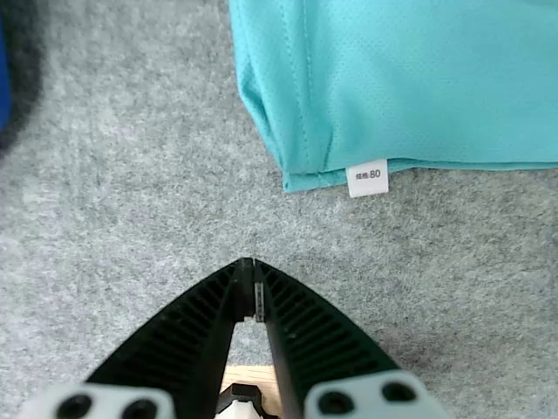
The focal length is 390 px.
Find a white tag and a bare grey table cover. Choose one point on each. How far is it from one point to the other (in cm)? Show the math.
White tag: at (366, 179), depth ≈ 15.6 cm
Bare grey table cover: at (105, 175), depth ≈ 15.6 cm
Gap in the image plane ≈ 10.2 cm
Depth gap = 15.6 - 15.6 = 0.0 cm
Total distance = √(gap in the image plane² + depth gap²) = √(10.2² + 0.0²) = 10.2 cm
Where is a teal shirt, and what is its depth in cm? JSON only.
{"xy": [410, 78], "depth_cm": 12.7}
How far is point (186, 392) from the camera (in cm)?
7.8
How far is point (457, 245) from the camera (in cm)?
17.2
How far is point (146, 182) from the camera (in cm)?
15.7
